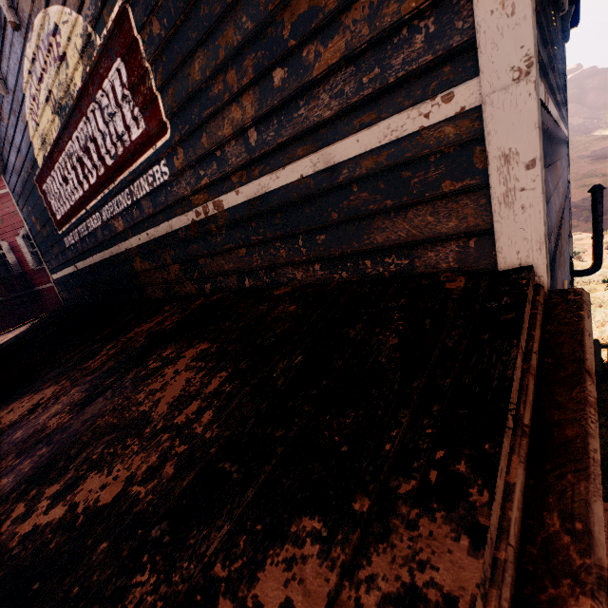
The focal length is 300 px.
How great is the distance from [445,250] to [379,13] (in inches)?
45.5

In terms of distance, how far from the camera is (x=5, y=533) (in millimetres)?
1241

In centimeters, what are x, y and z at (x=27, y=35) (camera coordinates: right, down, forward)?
(-347, -337, 381)

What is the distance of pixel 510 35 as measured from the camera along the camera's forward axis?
116cm

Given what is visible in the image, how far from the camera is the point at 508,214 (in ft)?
4.46

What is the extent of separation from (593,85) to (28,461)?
2241 inches

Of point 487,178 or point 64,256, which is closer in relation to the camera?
point 487,178

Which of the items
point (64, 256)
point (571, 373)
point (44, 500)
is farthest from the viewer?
point (64, 256)

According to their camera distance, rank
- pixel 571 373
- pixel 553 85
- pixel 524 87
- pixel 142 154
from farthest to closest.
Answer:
pixel 142 154 → pixel 553 85 → pixel 524 87 → pixel 571 373

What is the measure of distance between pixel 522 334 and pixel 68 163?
5.80m

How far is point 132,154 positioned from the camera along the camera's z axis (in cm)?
325

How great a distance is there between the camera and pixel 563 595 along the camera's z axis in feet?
2.09

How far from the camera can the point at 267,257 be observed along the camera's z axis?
2480mm

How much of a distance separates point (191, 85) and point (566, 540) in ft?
10.2

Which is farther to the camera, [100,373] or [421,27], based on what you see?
[100,373]

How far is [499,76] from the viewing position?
1.22 metres

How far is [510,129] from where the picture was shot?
1250mm

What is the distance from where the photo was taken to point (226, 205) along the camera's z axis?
255 cm

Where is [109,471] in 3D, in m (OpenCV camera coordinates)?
(-0.84, 0.73, 1.32)

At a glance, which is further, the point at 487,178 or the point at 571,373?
the point at 487,178

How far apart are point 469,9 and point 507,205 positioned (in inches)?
31.3

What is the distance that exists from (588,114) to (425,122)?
50.6 m

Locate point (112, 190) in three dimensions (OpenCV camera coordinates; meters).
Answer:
(-2.42, -1.43, 3.84)
